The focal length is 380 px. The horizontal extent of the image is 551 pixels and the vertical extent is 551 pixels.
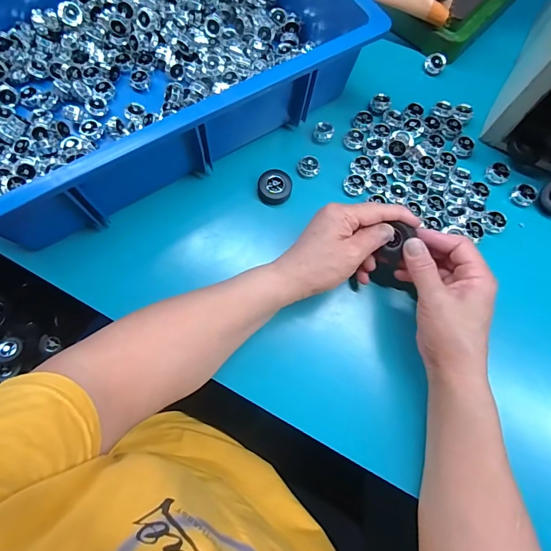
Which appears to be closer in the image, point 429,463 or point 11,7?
point 429,463

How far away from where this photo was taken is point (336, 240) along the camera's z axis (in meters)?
0.33

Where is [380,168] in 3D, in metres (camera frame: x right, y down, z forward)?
(0.120, -0.126, 0.426)

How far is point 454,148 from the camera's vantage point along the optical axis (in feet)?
1.47

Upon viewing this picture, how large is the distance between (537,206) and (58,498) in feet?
1.68

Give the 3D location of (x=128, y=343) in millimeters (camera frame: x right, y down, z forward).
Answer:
(-122, 53, 315)

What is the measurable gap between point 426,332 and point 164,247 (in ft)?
0.91

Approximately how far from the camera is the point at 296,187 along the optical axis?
1.396 ft

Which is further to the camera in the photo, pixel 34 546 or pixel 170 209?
pixel 170 209

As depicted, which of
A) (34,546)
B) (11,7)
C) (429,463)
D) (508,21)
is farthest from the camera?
(508,21)

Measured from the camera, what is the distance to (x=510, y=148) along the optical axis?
441 millimetres

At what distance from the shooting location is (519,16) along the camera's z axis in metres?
0.54

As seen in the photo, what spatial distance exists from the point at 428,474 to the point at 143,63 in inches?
20.52

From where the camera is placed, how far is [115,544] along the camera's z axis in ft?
0.72

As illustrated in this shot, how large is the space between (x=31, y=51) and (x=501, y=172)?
22.84 inches

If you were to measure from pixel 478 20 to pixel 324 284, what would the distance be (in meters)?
0.43

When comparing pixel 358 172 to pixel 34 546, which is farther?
pixel 358 172

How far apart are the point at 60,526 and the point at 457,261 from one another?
33.7cm

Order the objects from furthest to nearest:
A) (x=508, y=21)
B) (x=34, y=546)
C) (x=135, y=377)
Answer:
1. (x=508, y=21)
2. (x=135, y=377)
3. (x=34, y=546)

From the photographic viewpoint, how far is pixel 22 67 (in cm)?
42.1

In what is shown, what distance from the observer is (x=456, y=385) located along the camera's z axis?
317mm

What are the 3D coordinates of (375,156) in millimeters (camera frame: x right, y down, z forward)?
(115, -141, 429)

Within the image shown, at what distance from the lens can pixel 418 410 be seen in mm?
382
